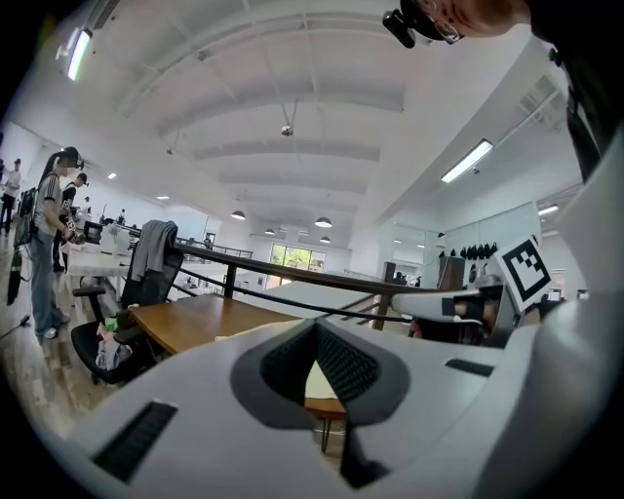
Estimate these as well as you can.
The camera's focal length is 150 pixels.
Input: the spot at 278,338 or the spot at 334,147 nearer to camera
Output: The spot at 278,338
Input: How much farther off is the spot at 312,141 than the spot at 383,308? Answer in meters.
Output: Approximately 0.65 meters
Input: In this picture, how far from the camera is the spot at 297,341? Answer in meters.
Output: Approximately 0.08 meters
Input: Can you tell if the spot at 273,153 is more than 8 meters away from the camera? (Y/N)
Output: N
Input: So how far away from us is the spot at 388,240 in this picture? Answer in meters.
Output: Approximately 3.28 meters
